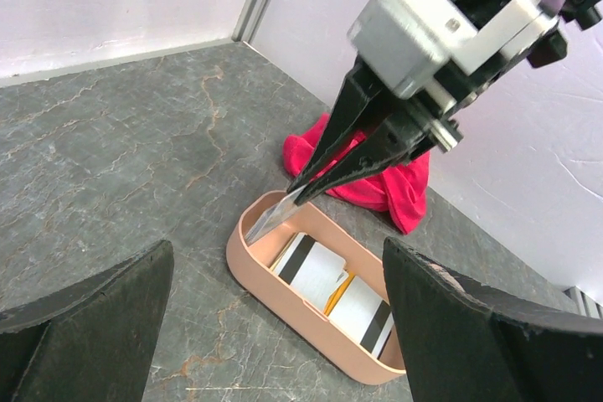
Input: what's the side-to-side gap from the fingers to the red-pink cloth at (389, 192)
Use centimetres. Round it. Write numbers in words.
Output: Thirteen centimetres to the right.
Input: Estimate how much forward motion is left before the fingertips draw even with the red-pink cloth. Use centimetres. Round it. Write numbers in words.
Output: Twenty centimetres.
